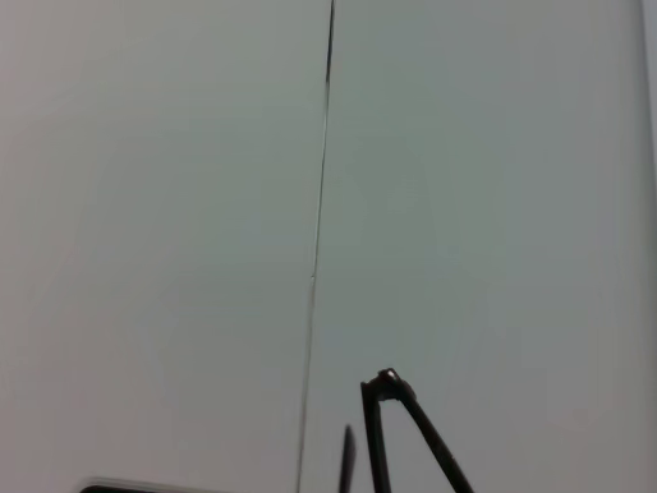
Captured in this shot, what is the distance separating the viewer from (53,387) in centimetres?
57.2

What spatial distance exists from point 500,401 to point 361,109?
0.833 ft

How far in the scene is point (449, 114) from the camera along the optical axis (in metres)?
0.628

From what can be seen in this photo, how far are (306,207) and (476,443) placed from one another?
219 millimetres

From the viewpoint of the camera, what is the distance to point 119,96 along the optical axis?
621 millimetres

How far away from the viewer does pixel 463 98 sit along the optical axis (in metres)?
0.631

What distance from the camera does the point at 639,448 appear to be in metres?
0.579

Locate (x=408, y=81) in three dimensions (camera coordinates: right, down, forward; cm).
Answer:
(6.6, -13.6, 63.2)

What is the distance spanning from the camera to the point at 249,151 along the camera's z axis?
0.615 m

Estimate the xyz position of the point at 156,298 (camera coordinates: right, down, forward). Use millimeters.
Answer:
(-129, 39, 588)

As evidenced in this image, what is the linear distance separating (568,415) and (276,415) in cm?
21.7

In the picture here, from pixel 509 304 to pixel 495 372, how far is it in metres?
0.053

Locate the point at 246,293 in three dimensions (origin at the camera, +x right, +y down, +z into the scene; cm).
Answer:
(-6.3, 3.5, 59.1)

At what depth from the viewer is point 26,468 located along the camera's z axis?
22.03 inches

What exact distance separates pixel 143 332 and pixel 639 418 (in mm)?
376

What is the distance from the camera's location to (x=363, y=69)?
632mm

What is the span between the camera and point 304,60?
63.3 centimetres

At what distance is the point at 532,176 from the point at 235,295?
25.4 cm
